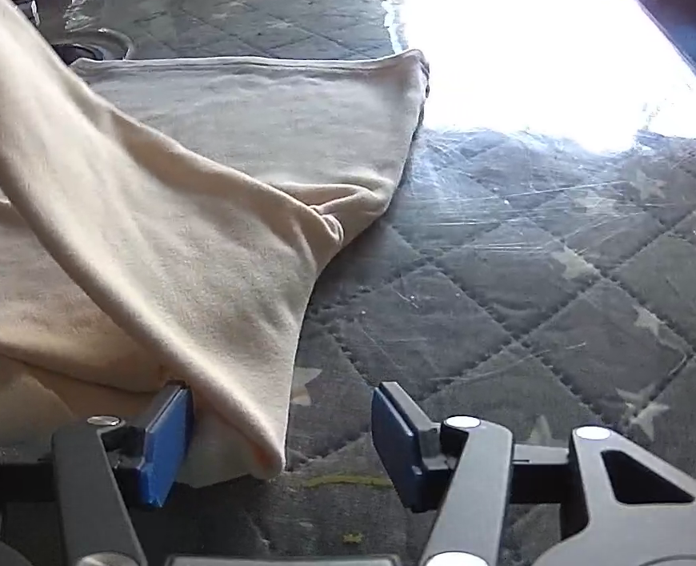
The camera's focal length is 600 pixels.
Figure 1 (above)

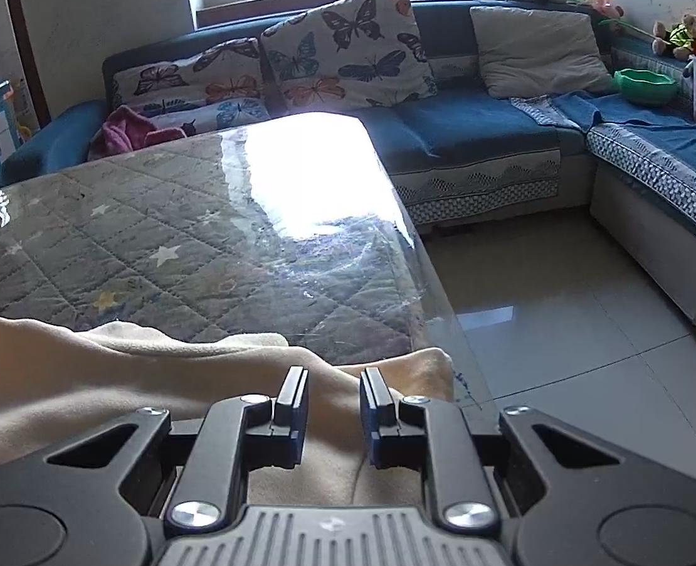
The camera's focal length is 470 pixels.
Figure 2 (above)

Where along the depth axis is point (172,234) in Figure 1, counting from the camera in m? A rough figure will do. 0.21 metres
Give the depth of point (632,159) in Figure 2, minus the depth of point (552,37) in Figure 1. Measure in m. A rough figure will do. 0.69 metres
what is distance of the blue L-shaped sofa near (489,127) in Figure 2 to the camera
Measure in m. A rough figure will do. 1.35 metres
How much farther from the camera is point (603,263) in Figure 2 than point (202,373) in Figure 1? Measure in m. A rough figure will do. 1.12 metres
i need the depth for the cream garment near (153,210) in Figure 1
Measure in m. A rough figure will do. 0.21 metres
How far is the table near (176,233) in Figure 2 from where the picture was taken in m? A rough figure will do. 0.34 metres
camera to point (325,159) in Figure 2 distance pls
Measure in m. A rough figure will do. 0.42 metres
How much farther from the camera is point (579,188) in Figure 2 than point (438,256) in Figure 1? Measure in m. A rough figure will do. 1.15 metres
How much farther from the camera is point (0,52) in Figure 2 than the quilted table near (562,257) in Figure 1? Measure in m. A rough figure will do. 2.70 metres
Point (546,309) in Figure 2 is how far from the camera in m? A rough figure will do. 1.16 metres
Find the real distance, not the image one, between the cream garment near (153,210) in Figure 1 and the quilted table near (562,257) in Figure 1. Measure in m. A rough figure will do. 0.16 metres
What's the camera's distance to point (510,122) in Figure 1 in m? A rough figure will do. 0.33 metres
